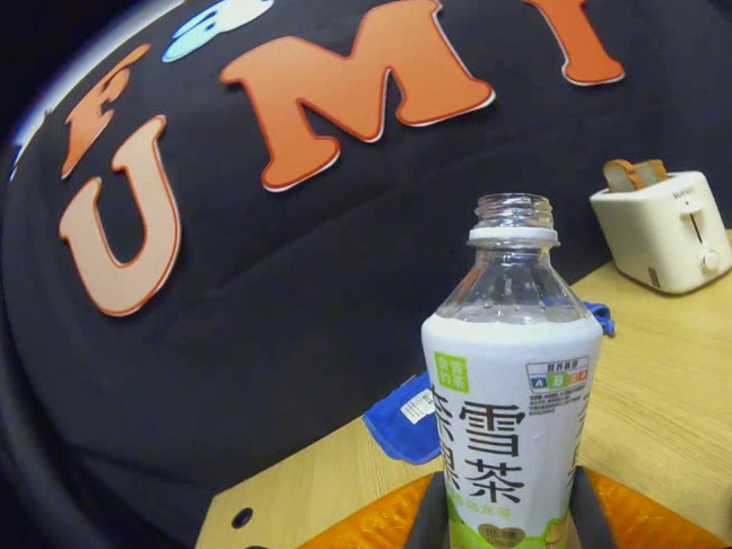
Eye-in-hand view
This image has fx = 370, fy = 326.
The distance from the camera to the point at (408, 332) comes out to 64 centimeters.
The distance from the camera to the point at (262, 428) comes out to 65 centimeters.
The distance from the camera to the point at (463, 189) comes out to 60 centimeters.
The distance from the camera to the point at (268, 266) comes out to 61 centimeters.
